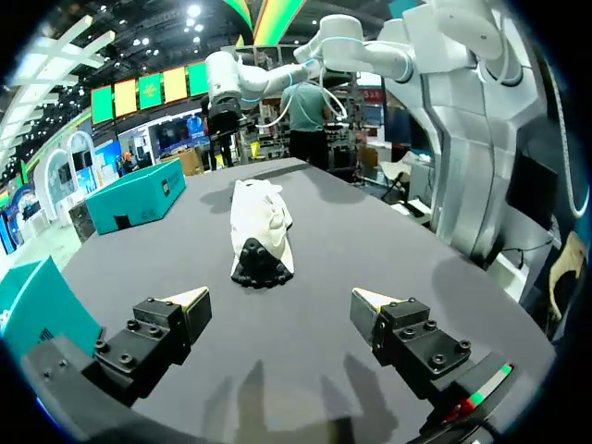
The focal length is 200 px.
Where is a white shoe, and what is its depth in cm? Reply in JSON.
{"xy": [262, 221], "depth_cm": 23.4}
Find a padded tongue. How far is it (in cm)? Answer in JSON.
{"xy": [257, 270], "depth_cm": 24.4}
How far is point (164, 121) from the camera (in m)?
3.760
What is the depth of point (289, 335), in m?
0.190
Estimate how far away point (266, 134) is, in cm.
252.2
